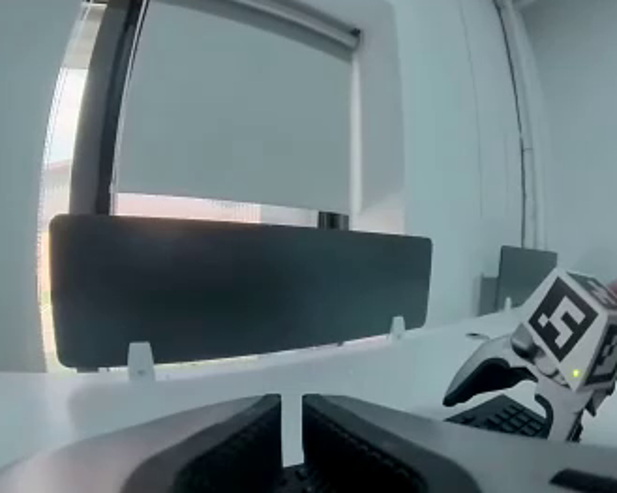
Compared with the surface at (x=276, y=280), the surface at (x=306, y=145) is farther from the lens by 343 mm.
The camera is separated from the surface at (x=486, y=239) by 1067 mm.
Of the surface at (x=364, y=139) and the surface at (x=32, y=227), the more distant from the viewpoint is the surface at (x=364, y=139).
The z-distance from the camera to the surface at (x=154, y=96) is 597 mm.
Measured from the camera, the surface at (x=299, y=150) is 816 mm away.
